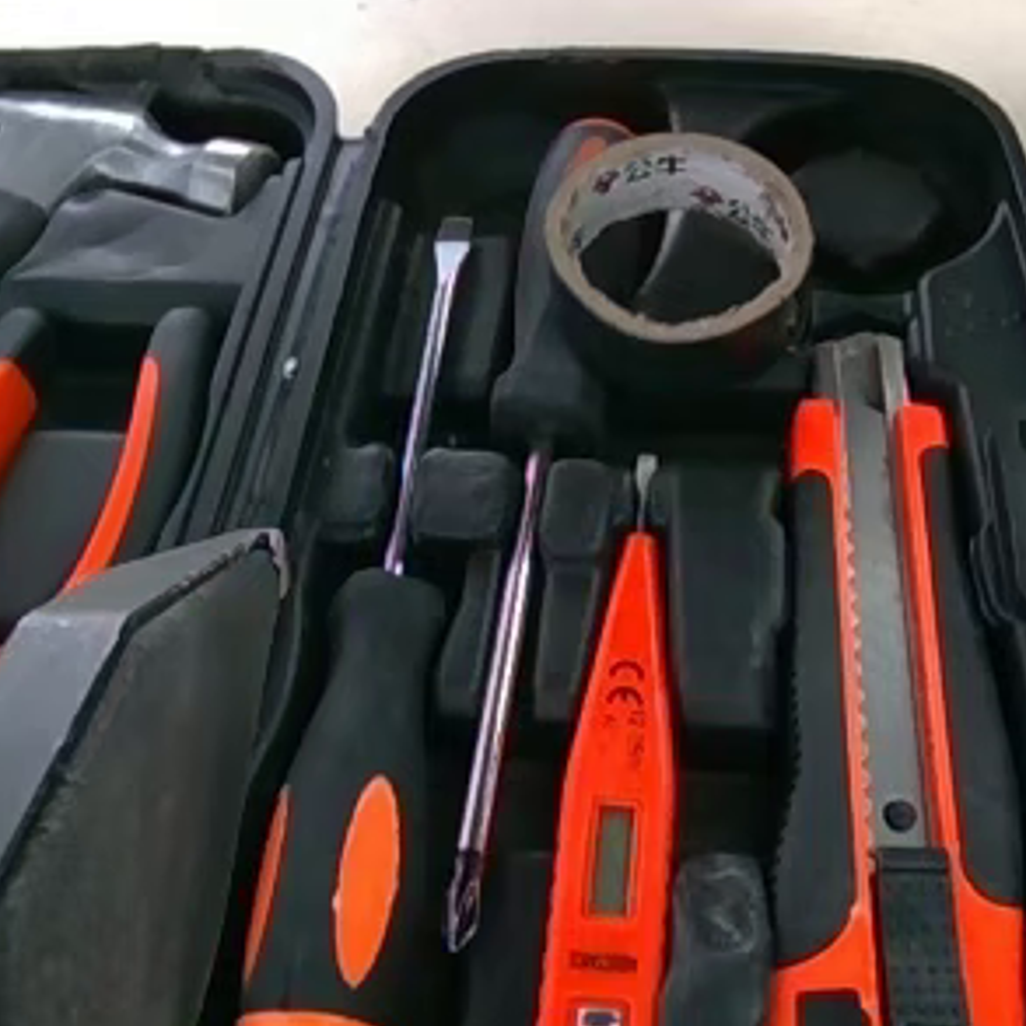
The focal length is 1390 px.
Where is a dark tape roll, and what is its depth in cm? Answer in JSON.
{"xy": [674, 173], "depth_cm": 27.8}
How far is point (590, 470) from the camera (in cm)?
25.0
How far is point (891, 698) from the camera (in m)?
0.22
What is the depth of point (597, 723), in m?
0.22
